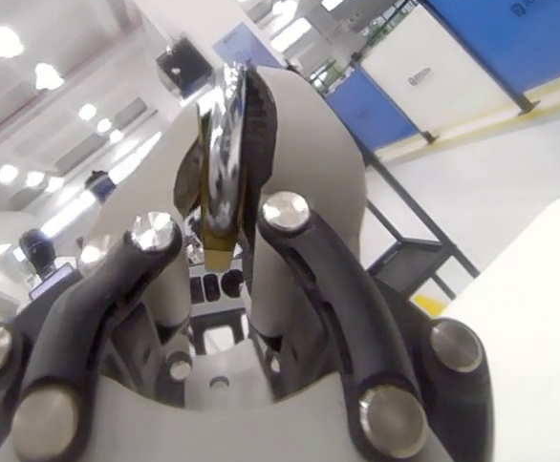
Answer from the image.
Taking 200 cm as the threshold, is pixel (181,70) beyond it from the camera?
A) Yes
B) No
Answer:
A
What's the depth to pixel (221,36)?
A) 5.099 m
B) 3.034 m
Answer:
B
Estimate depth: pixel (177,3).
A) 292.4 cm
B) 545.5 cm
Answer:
A
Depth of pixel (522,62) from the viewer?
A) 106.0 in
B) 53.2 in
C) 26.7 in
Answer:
A
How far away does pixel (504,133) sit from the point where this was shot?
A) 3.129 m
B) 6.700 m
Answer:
A
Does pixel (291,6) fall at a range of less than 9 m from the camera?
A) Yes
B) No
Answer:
A
